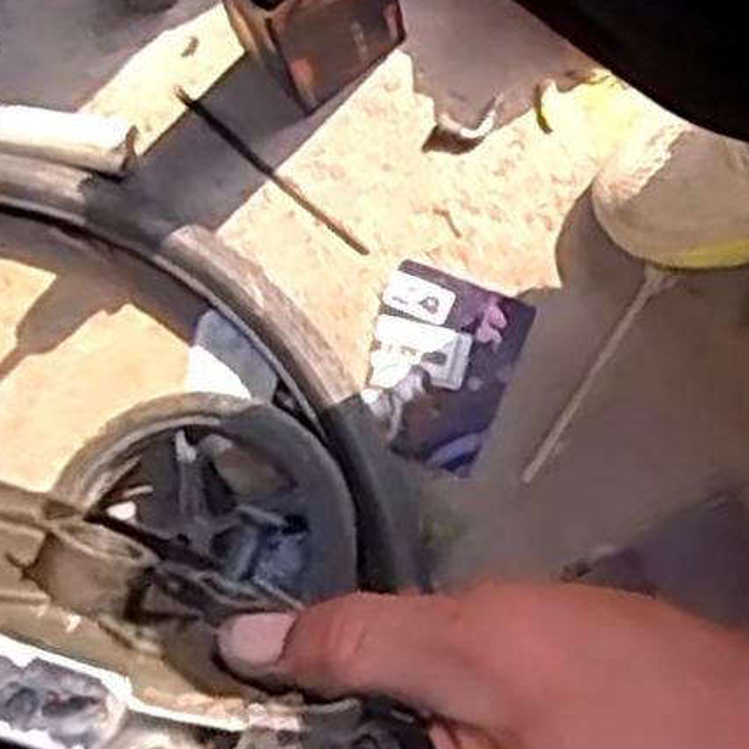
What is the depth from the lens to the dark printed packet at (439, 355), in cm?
71.9
